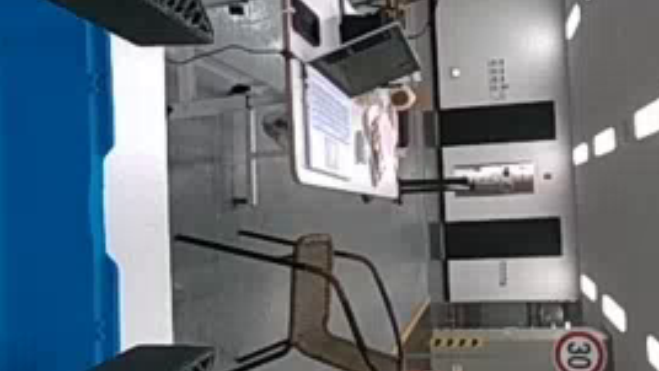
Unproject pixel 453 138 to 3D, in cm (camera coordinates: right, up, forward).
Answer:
(191.6, 71.9, 803.6)

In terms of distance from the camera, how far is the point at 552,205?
7.83 meters

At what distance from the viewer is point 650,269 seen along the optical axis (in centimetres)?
516.0

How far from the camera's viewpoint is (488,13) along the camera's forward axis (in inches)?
301.55

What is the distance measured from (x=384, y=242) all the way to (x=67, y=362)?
5.33m

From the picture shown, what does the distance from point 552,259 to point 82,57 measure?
334.04 inches

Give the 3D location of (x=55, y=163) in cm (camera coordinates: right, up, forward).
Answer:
(-19.8, 1.6, 42.4)

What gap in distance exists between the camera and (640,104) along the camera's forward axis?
5.23m

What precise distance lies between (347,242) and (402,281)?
2511 millimetres

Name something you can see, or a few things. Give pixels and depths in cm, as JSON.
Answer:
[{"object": "blue bin", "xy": [40, 183], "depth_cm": 42.5}]

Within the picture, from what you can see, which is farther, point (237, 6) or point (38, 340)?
point (237, 6)

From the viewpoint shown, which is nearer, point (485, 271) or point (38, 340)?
point (38, 340)

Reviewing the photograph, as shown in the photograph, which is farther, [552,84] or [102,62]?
[552,84]

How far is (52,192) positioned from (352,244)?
3988 mm

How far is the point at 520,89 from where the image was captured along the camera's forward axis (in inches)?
302.00

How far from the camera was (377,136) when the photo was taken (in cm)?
187.2

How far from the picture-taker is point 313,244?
2.01 metres

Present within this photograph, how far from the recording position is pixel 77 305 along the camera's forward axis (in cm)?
41.3
